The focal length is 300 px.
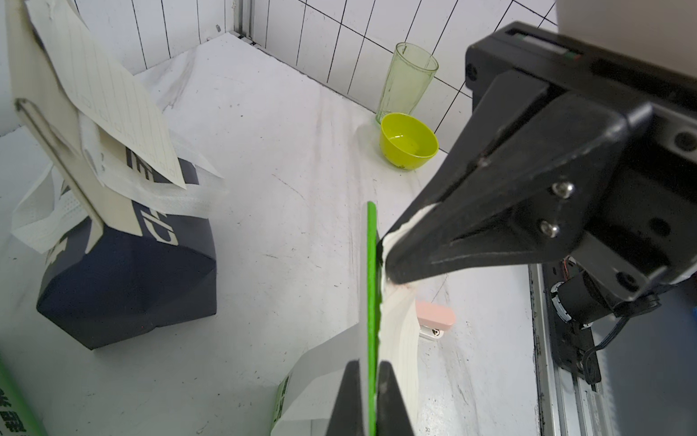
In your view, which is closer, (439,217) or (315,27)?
(439,217)

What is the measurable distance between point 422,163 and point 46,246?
472mm

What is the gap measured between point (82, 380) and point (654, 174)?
0.38 metres

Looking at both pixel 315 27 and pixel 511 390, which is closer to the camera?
pixel 511 390

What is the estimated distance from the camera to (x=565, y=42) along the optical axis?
4.07 inches

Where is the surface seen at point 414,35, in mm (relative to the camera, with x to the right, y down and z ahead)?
(131, -336, 571)

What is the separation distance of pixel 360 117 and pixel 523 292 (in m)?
0.41

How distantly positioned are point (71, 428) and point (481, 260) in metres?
0.32

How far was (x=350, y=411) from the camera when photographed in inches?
2.89

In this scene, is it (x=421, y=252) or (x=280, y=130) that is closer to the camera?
(x=421, y=252)

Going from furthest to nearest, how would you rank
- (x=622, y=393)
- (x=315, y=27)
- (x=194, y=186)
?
(x=315, y=27)
(x=622, y=393)
(x=194, y=186)

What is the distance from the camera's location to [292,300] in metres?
0.35

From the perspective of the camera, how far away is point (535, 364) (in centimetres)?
39.6

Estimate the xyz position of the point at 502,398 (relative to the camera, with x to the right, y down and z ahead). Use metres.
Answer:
(0.183, 0.200, 0.354)

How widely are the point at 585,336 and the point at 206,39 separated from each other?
818mm

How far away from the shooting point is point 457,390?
0.34 meters

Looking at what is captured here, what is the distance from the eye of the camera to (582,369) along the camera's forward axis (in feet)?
1.30

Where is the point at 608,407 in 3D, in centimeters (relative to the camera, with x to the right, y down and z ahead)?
(34.8, 23.7, 39.1)

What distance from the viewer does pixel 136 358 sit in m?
0.28

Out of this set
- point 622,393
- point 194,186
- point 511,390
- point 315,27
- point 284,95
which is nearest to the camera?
point 194,186

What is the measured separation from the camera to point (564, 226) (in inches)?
4.12

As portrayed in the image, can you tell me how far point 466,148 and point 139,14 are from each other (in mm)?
562

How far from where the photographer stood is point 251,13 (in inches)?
25.92
